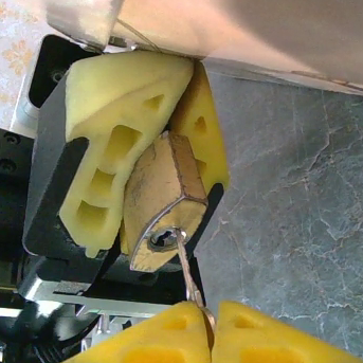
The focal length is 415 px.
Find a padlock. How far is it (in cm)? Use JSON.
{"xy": [165, 201], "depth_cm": 10.1}
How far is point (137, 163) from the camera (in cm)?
11.9
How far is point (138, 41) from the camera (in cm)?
11.3
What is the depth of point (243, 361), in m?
0.069
